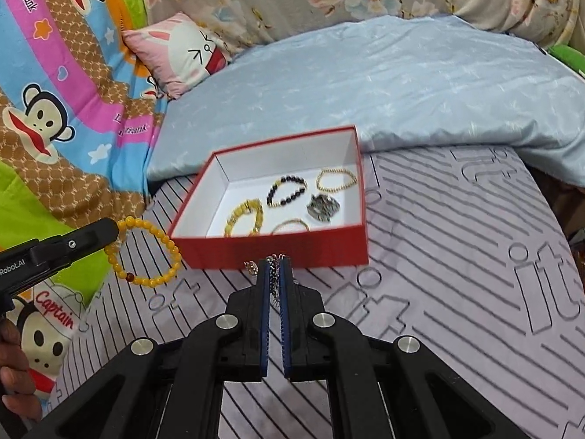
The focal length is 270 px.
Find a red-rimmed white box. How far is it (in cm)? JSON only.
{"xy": [240, 173], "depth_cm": 45.6}
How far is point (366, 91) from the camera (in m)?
0.495
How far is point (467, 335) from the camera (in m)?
0.177
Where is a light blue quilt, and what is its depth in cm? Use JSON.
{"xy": [421, 80], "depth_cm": 47.1}
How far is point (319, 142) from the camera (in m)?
0.387
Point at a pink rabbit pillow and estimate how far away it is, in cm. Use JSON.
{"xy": [179, 53], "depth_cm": 86.5}
